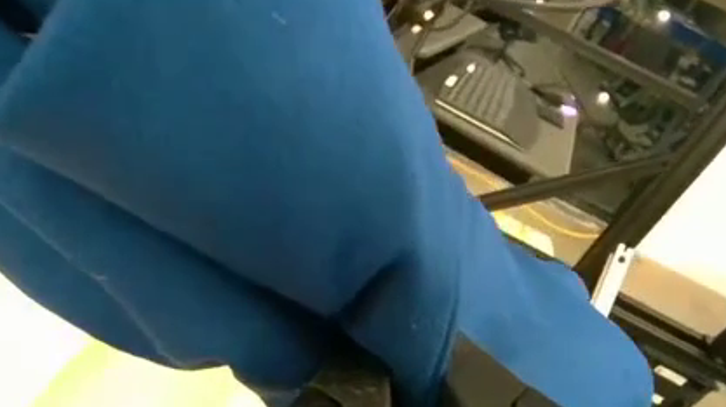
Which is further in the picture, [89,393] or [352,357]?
[89,393]

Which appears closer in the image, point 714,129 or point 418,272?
point 418,272

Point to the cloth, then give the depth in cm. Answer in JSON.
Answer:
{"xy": [378, 315], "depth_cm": 8.8}

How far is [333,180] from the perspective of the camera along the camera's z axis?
8.4 centimetres

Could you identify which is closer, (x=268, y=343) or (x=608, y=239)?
(x=268, y=343)

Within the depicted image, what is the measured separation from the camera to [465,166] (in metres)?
1.02

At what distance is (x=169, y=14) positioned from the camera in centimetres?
7.2

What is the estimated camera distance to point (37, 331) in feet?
1.32

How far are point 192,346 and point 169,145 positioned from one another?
0.04 meters

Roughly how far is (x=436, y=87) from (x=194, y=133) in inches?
40.53

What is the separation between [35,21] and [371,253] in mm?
62

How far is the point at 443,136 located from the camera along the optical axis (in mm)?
1045

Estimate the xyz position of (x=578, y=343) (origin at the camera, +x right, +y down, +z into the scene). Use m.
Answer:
(0.051, 0.034, 0.135)

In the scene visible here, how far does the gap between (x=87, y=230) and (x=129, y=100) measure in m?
0.03

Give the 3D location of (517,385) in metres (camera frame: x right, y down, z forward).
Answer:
(0.020, 0.024, 0.074)

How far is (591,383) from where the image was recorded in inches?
5.16

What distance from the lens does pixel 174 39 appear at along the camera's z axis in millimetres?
73

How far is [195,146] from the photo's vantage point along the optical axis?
0.08 metres
